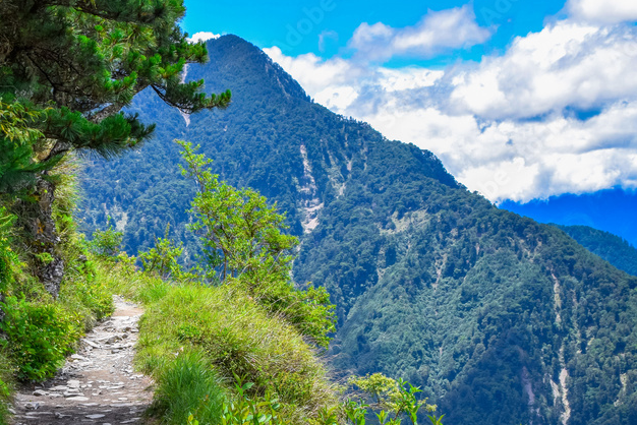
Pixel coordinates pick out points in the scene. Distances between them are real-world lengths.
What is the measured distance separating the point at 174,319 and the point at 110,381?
1963 millimetres

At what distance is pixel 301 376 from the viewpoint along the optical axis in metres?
8.90

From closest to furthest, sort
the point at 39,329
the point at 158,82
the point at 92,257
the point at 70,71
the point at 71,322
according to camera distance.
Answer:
1. the point at 70,71
2. the point at 158,82
3. the point at 39,329
4. the point at 71,322
5. the point at 92,257

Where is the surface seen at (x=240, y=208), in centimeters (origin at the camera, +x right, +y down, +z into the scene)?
(-263, -13, 1719)

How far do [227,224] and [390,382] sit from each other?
7.27 metres

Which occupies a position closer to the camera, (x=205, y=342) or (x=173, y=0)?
(x=173, y=0)

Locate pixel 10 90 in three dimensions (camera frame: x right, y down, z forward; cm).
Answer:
(-316, -124, 498)

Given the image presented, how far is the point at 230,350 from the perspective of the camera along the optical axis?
28.9 feet

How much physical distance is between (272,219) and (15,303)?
9743 mm

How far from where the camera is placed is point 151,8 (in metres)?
6.85

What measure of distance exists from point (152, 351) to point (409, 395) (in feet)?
20.6

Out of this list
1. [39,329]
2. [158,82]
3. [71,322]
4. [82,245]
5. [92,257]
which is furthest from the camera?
[92,257]

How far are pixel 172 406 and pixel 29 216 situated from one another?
651 cm

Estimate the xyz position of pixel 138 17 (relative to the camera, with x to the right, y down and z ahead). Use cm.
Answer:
(-248, -267, 677)

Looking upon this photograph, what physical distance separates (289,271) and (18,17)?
42.3 feet

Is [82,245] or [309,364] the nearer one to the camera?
[309,364]

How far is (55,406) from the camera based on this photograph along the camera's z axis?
7.36 meters

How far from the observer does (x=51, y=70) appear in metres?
5.90

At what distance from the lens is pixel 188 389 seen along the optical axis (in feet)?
22.1

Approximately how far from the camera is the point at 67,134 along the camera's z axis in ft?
16.6

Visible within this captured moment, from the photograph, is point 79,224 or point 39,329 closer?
point 39,329

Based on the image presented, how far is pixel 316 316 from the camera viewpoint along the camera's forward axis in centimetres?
1552

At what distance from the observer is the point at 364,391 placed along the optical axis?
12.0 metres
